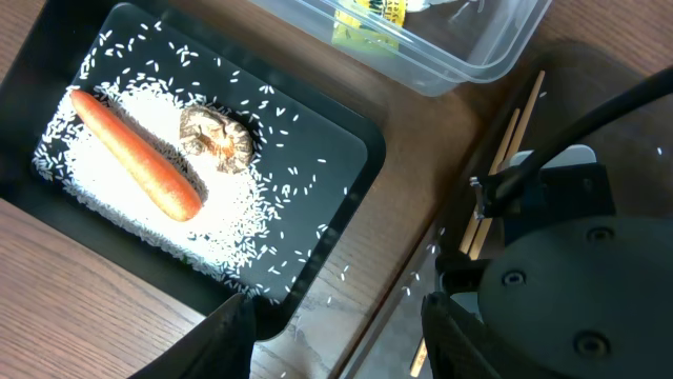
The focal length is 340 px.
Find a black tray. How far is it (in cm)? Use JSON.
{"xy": [74, 19], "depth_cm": 26.7}
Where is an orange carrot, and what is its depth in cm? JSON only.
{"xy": [164, 184], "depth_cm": 26.1}
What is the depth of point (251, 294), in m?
0.29
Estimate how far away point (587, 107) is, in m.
0.28
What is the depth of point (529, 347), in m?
0.08
